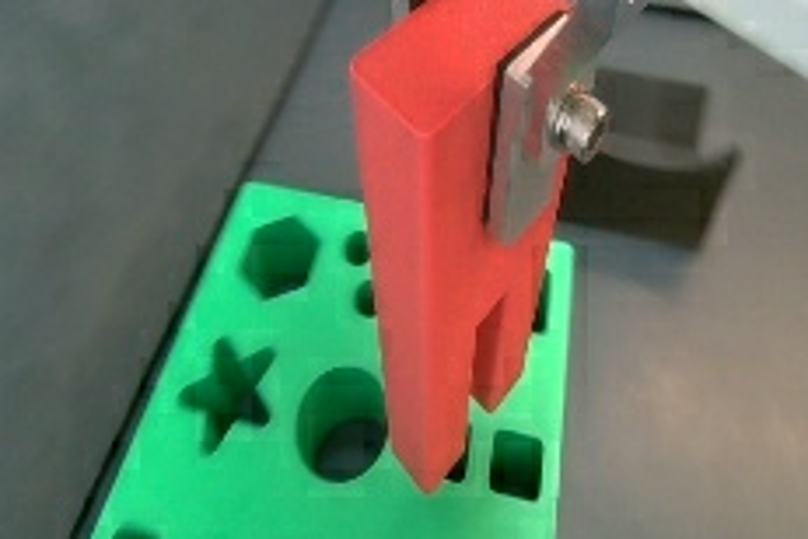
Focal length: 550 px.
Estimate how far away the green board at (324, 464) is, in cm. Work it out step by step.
Real size: about 22.7 cm
Edges: (140, 427), (554, 512)
Apparent size = sqrt((554 - 140)^2 + (512 - 427)^2) = 423 px
Distance = focal length * real size / apparent size = 550 * 22.7 / 423 = 29.5 cm
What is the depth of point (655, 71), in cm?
50.8
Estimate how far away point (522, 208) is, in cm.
14.1
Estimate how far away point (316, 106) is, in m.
0.496
